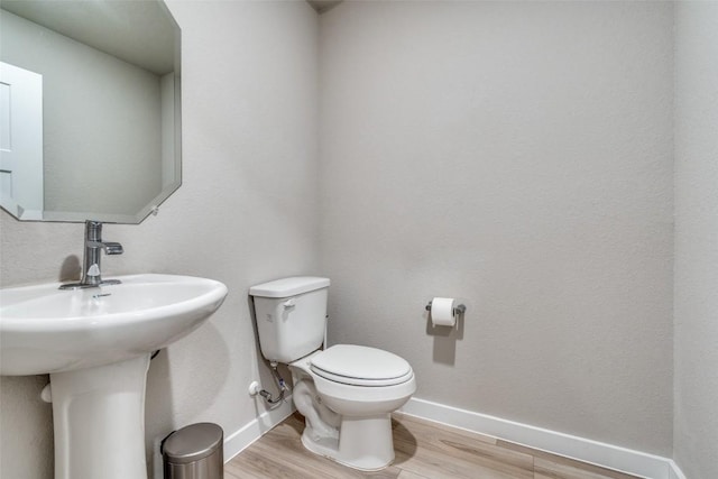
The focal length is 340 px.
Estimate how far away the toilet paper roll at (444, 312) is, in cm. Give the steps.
Edges: (442, 297), (442, 326)
Actual span ≈ 13.7 cm
Span in the image = 326 − 297 = 29 px
Distance from the camera = focal length × actual span ÷ span in the image = 340 × 13.7 ÷ 29 = 160.6 cm
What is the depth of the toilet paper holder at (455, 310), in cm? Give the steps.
Edges: (425, 306), (466, 309)
Actual span ≈ 20.1 cm
Span in the image = √((466 − 425)² + (309 − 306)²) = 41 px
Distance from the camera = focal length × actual span ÷ span in the image = 340 × 20.1 ÷ 41 = 166.7 cm
